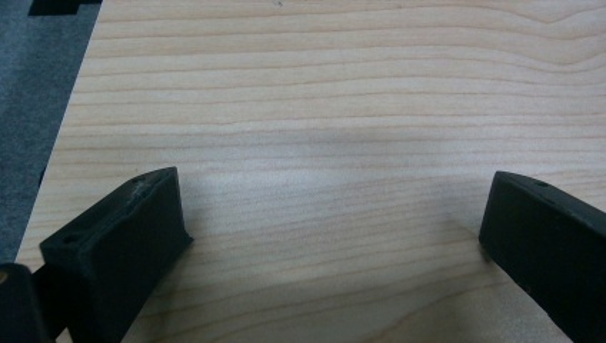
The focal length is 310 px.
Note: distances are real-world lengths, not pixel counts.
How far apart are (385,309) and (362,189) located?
3.7 centimetres

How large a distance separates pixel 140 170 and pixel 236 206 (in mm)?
37

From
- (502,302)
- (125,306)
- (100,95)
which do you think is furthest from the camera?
(100,95)

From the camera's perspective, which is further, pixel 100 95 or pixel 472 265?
pixel 100 95

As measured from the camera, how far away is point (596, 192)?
10.4cm

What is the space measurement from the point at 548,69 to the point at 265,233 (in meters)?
0.132

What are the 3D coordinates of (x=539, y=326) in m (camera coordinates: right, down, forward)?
(0.066, 0.043, 0.085)

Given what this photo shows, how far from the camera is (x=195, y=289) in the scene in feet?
0.301

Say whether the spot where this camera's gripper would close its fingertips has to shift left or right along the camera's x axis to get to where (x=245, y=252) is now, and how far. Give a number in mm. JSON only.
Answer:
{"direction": "left", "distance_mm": 28}

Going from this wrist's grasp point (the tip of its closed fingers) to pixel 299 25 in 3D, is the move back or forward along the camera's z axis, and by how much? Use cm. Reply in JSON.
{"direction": "forward", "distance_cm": 2.4}

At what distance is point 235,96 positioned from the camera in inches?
4.75

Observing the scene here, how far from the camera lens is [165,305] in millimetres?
90

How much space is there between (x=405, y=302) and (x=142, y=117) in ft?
0.364

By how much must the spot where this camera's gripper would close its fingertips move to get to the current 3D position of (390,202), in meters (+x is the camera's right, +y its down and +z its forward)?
(0.020, 0.003, -0.011)

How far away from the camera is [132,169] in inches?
4.26

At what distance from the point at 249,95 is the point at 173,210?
0.060 meters

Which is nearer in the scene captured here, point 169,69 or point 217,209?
point 217,209

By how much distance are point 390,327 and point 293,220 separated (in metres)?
0.042

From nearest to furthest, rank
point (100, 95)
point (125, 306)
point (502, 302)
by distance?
point (125, 306) → point (502, 302) → point (100, 95)

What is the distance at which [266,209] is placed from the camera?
0.102 metres

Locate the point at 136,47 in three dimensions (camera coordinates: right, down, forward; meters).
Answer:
(-0.071, -0.053, 0.131)

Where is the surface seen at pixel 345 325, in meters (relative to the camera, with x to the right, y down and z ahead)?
(0.012, 0.043, 0.087)

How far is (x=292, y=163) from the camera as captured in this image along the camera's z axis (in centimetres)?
10.9

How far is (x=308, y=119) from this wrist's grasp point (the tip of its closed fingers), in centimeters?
2.8

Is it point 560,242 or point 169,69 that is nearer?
point 560,242

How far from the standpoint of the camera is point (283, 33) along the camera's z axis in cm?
13.5

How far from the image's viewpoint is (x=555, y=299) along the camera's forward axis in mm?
66
